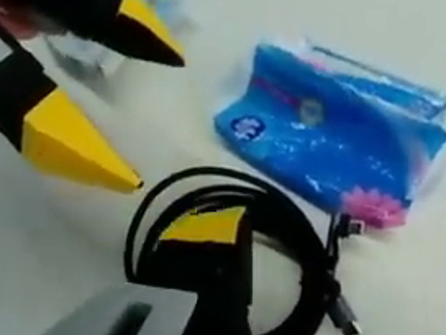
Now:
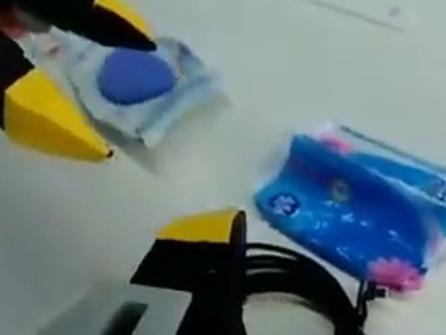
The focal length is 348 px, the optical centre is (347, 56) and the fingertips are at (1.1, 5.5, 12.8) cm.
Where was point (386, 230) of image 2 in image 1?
[364, 157]
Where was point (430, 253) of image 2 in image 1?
[415, 181]
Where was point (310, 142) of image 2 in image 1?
[277, 54]
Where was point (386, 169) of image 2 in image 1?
[364, 89]
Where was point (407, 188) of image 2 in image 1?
[388, 107]
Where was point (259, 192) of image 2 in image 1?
[220, 115]
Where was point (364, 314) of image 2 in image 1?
[336, 255]
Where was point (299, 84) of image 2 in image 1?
[270, 6]
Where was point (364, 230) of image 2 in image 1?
[339, 157]
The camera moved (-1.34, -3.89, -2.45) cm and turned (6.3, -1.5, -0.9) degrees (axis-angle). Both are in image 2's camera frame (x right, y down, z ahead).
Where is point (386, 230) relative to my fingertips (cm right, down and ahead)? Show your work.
Same point in image 1: (364, 157)
Lens distortion: too large to triangulate
Estimated depth: about 21.6 cm
Right of the camera: about 2.6 cm
Down from the camera: about 11.9 cm
Offset = (right, down, depth) - fingertips = (2.6, 11.9, 21.6) - (1.1, 5.5, 12.8) = (1.5, 6.4, 8.8) cm
Between the fingers? no
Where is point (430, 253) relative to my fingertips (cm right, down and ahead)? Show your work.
Same point in image 1: (415, 181)
Lens distortion: too large to triangulate
Estimated depth: about 19.6 cm
Right of the camera: about 5.4 cm
Down from the camera: about 12.9 cm
Offset = (right, down, depth) - fingertips = (5.4, 12.9, 19.6) - (1.1, 5.5, 12.8) = (4.3, 7.4, 6.8) cm
Between the fingers? no
